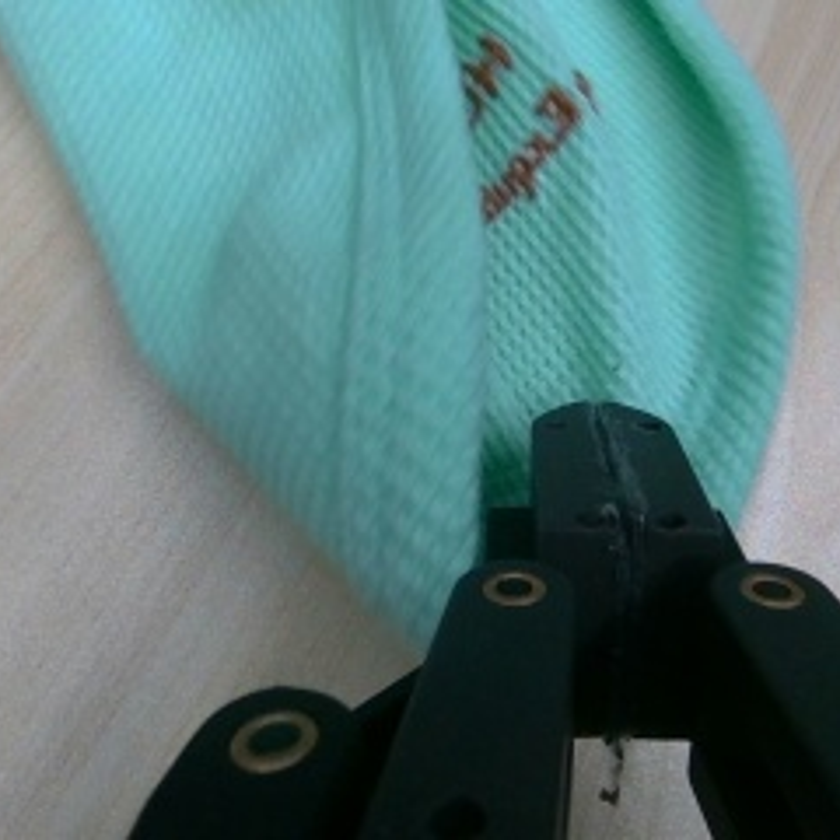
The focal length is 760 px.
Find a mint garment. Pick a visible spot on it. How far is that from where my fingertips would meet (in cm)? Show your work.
Where the fingertips would meet: at (597, 463), depth: about 11.2 cm
Mint garment: at (439, 201), depth: about 9.5 cm
Forward = object depth - fingertip depth = 9.5 - 11.2 = -1.7 cm
Right of the fingertips: about -2.1 cm
Down from the fingertips: about -3.4 cm
Total distance = sqrt(forward^2 + right^2 + down^2) = sqrt((-1.7)^2 + (-2.1)^2 + (-3.4)^2) = 4.3 cm
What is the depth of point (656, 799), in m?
0.090
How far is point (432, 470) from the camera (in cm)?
8.5
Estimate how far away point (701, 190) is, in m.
0.121
